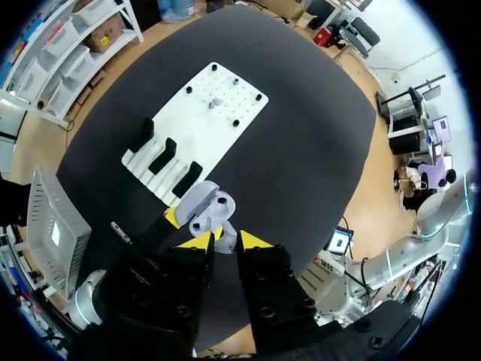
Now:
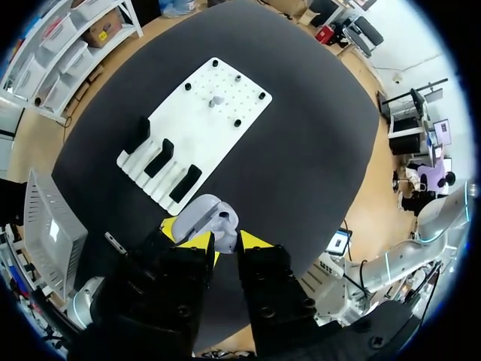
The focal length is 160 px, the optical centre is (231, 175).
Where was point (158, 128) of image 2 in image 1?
[162, 129]
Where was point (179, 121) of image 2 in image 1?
[181, 122]
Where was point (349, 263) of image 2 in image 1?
[350, 261]
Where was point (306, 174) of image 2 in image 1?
[303, 171]
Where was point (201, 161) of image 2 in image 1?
[202, 159]
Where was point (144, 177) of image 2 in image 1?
[148, 175]
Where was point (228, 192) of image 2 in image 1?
[228, 188]
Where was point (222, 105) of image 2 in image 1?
[221, 107]
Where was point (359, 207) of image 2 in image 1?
[360, 208]
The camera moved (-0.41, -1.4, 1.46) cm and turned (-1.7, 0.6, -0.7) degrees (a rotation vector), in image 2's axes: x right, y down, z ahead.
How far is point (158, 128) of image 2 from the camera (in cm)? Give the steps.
Match in image 1: (162, 129)
Lens distortion: too large to triangulate
Estimated depth ~ 25.7 cm
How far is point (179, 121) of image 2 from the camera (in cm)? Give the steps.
Match in image 1: (181, 122)
Lens distortion: too large to triangulate
Estimated depth ~ 26.3 cm
